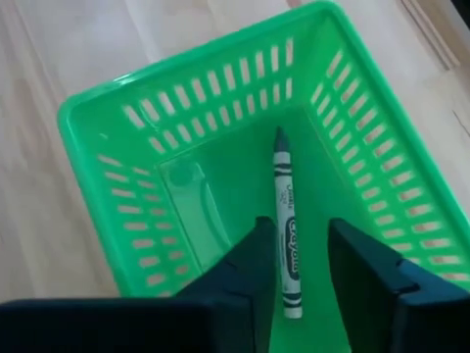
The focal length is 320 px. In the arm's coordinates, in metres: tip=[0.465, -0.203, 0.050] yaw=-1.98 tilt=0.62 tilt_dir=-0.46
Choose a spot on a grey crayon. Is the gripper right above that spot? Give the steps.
Grey crayon: pixel (288, 235)
Spot straight below the gripper: (295, 239)
Gap right in the image ≈ -0.004 m
Gap up in the image ≈ 0.002 m
Image right, in the arm's axes = (cos(yaw), sin(yaw)) = (cos(-1.98), sin(-1.98)) = (-0.398, -0.917)
Image up, in the arm's axes = (-sin(yaw), cos(yaw)) = (0.917, -0.398)
Move = gap right × image right + gap up × image up = -0.004 × (-0.398, -0.917) + 0.002 × (0.917, -0.398) = (0.003, 0.003) m
New position = tip + move = (0.465, -0.203) + (0.003, 0.003) = (0.468, -0.200) m
Distance to move = √(0.003² + 0.003²) = 0.004 m
Lined up (within 0.02 m)? 0.004 < 0.02, so yes
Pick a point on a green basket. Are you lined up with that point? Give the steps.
Green basket: pixel (402, 212)
Spot straight below the gripper: (295, 239)
Gap right in the image ≈ 0.044 m
Gap up in the image ≈ 0.010 m
Image right, in the arm's axes = (cos(yaw), sin(yaw)) = (cos(-1.98), sin(-1.98)) = (-0.398, -0.917)
Image up, in the arm's axes = (-sin(yaw), cos(yaw)) = (0.917, -0.398)
Move = gap right × image right + gap up × image up = 0.044 × (-0.398, -0.917) + 0.010 × (0.917, -0.398) = (-0.008, -0.044) m
New position = tip + move = (0.465, -0.203) + (-0.008, -0.044) = (0.457, -0.247) m
Distance to move = √((-0.008)² + (-0.044)²) = 0.045 m
Lined up (within 0.02 m)? 0.045 ≥ 0.02, so no
